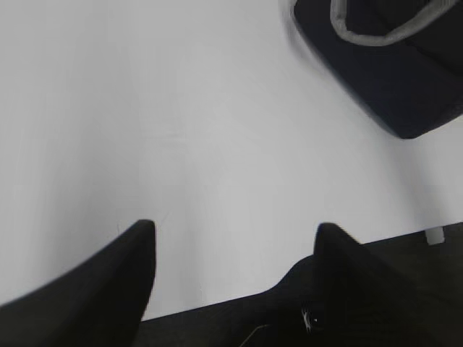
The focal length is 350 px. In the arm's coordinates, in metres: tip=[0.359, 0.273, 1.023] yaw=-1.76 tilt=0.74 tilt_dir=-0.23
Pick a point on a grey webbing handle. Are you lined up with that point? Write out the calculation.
Grey webbing handle: at (385, 40)
Spot straight below the gripper: (223, 285)
Error right in the image ≈ 0.154 m
Error up in the image ≈ 0.230 m
Image right, in the arm's axes = (cos(yaw), sin(yaw)) = (cos(-1.76), sin(-1.76)) = (-0.188, -0.982)
Image up, in the arm's axes = (-sin(yaw), cos(yaw)) = (0.982, -0.188)
Move = error right × image right + error up × image up = 0.154 × (-0.188, -0.982) + 0.230 × (0.982, -0.188) = (0.197, -0.194) m
Target = tip + move = (0.359, 0.273) + (0.197, -0.194) = (0.556, 0.079) m
Distance to move = √(0.197² + (-0.194)²) = 0.276 m
Lined up (within 0.02 m)? 0.276 ≥ 0.02, so no
